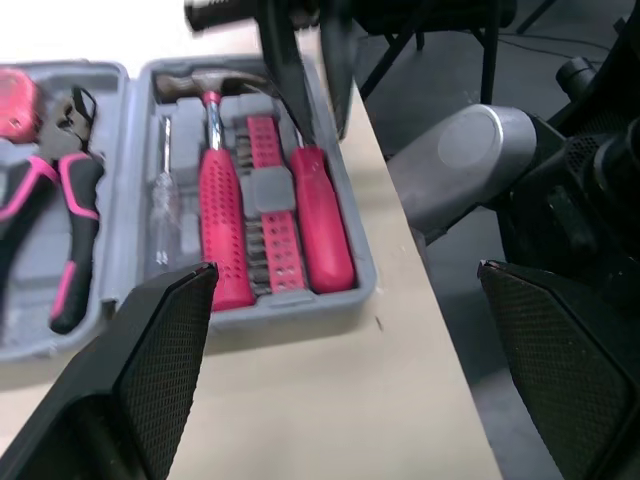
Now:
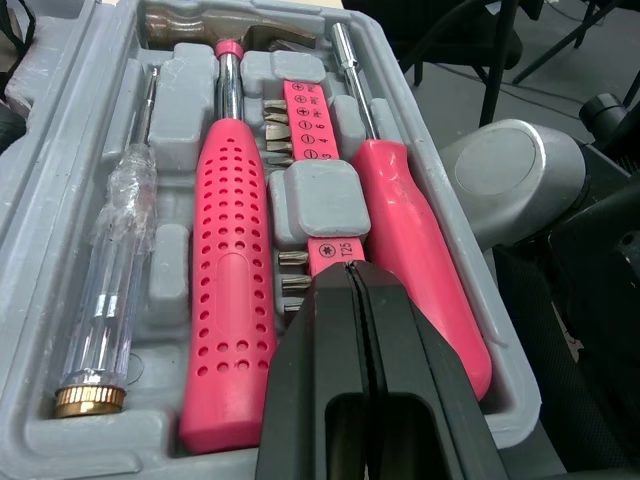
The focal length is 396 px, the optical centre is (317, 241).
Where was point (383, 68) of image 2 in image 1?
[321, 97]
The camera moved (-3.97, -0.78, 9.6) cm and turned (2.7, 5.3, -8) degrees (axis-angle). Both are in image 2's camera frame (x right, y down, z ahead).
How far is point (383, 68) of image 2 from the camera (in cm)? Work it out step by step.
Same point in image 1: (321, 97)
Lens distortion: small
Without the rotation = (321, 97) rotated by (-2.7, -5.3, 8) degrees = (303, 117)
Shift in x = 303 - 383 = -80 px
Pixels from centre = 303 - 317 = -14 px
Depth = (focal length · move right - pixels from centre · move ahead) / shift = (396 · (-3.97) - (-14) · 9.6) / (-80) = (-1572.12 - (-134.4)) / (-80) = -1437.72 / (-80) = 18.0 cm
